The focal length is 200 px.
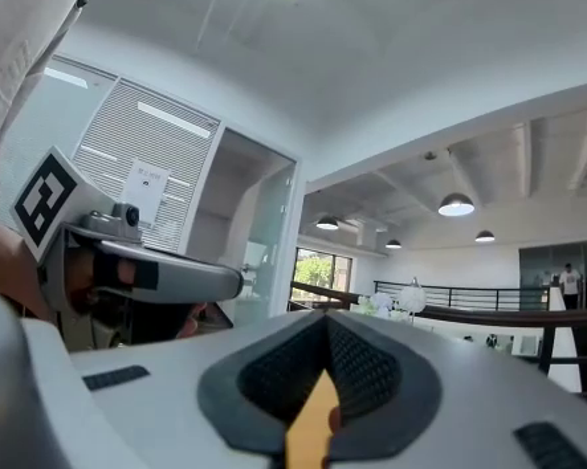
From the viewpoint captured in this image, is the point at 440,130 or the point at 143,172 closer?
the point at 440,130

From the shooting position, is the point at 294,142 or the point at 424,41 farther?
the point at 294,142

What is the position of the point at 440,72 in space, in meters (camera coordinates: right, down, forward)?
(1.227, -1.397, 1.098)

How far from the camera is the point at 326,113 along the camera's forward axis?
2419 millimetres

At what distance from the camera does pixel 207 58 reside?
5.760 feet

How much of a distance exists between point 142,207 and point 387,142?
6.779ft

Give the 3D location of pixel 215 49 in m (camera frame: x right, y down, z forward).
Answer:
(-0.965, -2.015, 1.669)

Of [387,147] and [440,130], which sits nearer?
[440,130]

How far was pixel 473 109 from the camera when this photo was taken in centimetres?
82.1

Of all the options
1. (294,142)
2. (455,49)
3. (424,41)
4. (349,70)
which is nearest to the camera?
(455,49)

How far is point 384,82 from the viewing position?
1707mm

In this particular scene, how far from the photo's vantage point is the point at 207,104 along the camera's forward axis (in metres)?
1.813

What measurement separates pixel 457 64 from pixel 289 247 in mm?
2358

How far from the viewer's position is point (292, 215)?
2206mm

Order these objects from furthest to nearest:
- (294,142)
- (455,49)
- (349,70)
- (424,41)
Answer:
(294,142)
(349,70)
(424,41)
(455,49)

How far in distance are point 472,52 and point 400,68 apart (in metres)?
0.795

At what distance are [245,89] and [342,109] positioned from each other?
1.270 m

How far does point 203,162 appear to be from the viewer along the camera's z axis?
68.51 inches

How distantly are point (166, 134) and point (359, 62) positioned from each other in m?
2.130

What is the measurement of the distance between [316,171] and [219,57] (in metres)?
1.783

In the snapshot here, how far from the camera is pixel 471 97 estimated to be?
84.0 centimetres

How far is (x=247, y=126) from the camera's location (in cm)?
206.5

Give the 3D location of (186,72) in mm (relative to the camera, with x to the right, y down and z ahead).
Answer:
(-1233, -1692, 1669)
